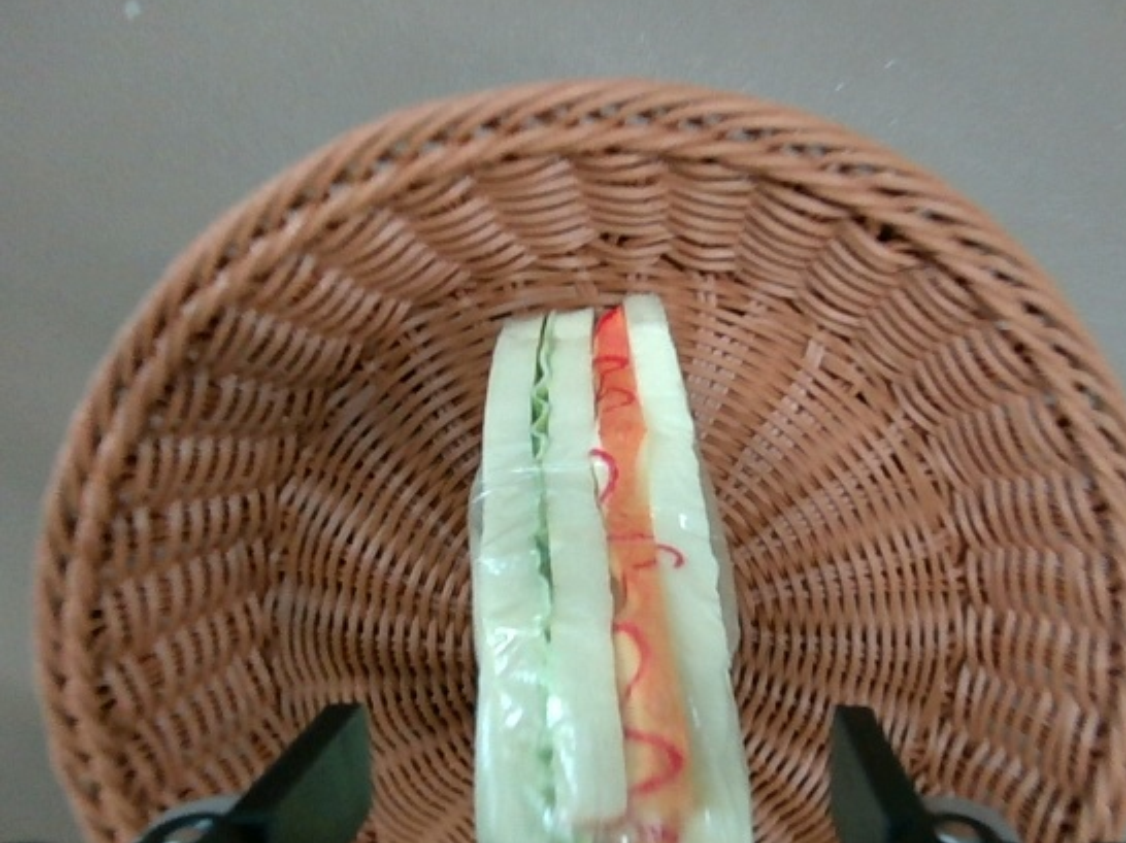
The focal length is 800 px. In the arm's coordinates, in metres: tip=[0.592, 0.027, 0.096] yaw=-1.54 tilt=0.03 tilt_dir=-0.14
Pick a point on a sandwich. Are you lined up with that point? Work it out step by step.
Sandwich: at (603, 619)
Where the gripper would land: (606, 720)
Error right in the image ≈ 0.001 m
Error up in the image ≈ 0.022 m
Image right, in the arm's axes = (cos(yaw), sin(yaw)) = (cos(-1.54), sin(-1.54)) = (0.031, -1.000)
Image up, in the arm's axes = (-sin(yaw), cos(yaw)) = (1.000, 0.031)
Move = error right * image right + error up * image up = 0.001 * (0.031, -1.000) + 0.022 * (1.000, 0.031) = (0.022, 0.000) m
Goal = tip + move = (0.592, 0.027) + (0.022, 0.000) = (0.614, 0.027) m
Length of the move = sqrt(0.022^2 + 0.000^2) = 0.022 m
Lined up (within 0.02 m)? 0.022 >= 0.02, so no
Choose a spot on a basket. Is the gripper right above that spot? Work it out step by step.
Basket: at (970, 493)
Where the gripper would land: (606, 720)
Error right in the image ≈ 0.105 m
Error up in the image ≈ 0.032 m
Image right, in the arm's axes = (cos(yaw), sin(yaw)) = (cos(-1.54), sin(-1.54)) = (0.031, -1.000)
Image up, in the arm's axes = (-sin(yaw), cos(yaw)) = (1.000, 0.031)
Move = error right * image right + error up * image up = 0.105 * (0.031, -1.000) + 0.032 * (1.000, 0.031) = (0.035, -0.104) m
Goal = tip + move = (0.592, 0.027) + (0.035, -0.104) = (0.627, -0.077) m
Length of the move = sqrt(0.035^2 + (-0.104)^2) = 0.110 m
Lined up (within 0.02 m)? 0.110 >= 0.02, so no
